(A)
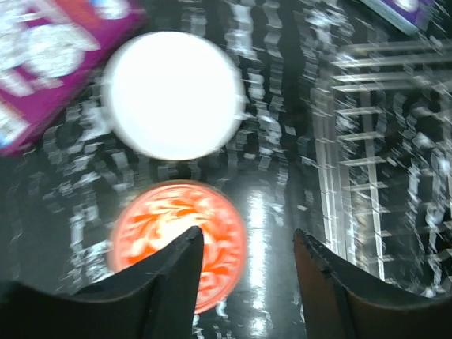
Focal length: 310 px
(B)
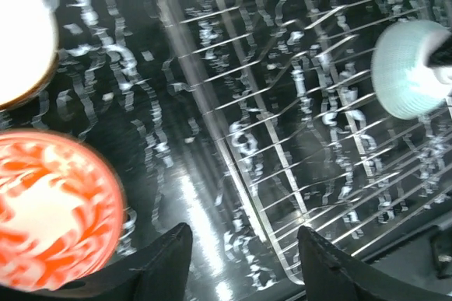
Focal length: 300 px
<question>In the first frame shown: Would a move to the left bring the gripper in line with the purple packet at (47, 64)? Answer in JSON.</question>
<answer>{"value": true}</answer>
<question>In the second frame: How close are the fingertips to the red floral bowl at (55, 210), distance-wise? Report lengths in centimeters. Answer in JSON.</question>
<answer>{"value_cm": 18.3}</answer>
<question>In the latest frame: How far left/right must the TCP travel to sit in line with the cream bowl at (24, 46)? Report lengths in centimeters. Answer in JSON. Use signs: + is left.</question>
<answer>{"left_cm": 15.8}</answer>
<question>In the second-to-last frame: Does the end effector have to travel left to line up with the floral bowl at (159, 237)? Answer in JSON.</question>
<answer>{"value": true}</answer>
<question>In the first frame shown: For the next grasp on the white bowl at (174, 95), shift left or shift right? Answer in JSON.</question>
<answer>{"value": "left"}</answer>
